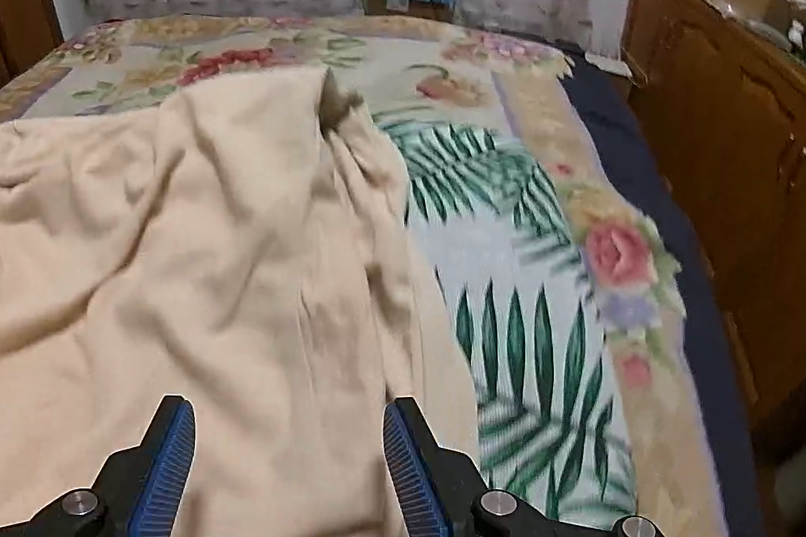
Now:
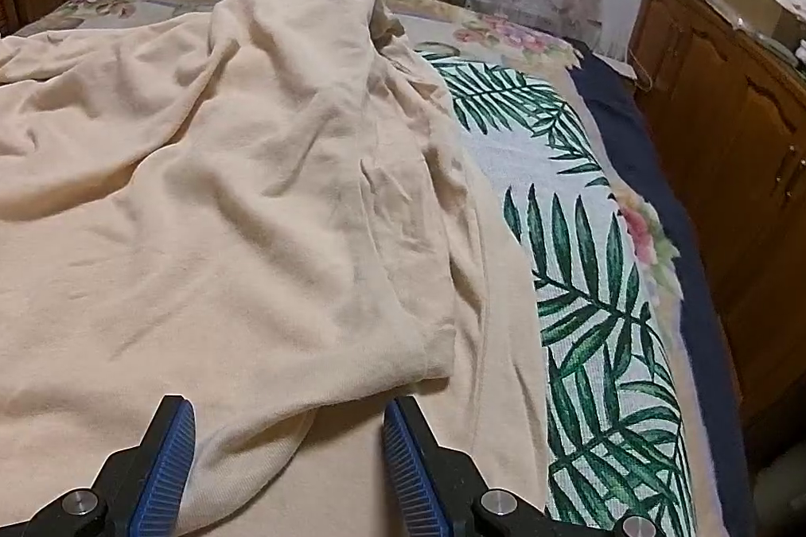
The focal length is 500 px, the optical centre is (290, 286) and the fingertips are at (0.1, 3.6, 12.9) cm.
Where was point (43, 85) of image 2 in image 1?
[6, 197]
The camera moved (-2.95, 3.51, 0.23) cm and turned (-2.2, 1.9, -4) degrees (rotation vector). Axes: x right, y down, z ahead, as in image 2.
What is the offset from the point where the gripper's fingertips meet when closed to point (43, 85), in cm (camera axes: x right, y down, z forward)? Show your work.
Same point in image 1: (6, 197)
Lens distortion: too large to triangulate
Depth ≈ 20.8 cm
Right of the camera ≈ -12.1 cm
Down from the camera ≈ -9.8 cm
From the fingertips = (right, down, depth) − fingertips = (-12.1, -9.8, 20.8) − (0.1, 3.6, 12.9) = (-12.2, -13.4, 7.9) cm
Between the fingers? no
